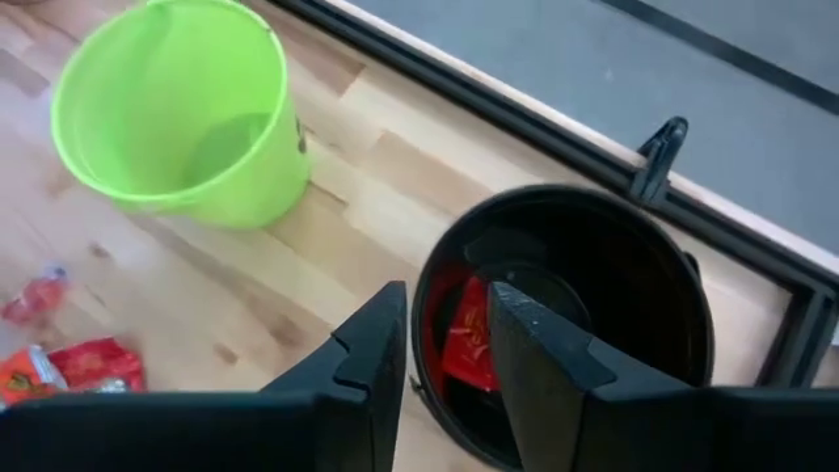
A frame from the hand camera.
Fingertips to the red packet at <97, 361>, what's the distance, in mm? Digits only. 338
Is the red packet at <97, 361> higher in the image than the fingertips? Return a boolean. False
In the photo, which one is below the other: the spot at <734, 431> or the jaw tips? The spot at <734, 431>
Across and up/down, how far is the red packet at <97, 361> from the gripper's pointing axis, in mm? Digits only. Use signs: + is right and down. [-253, 147]
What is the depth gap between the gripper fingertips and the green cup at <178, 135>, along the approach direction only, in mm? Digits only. 265
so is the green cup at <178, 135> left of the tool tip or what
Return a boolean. True
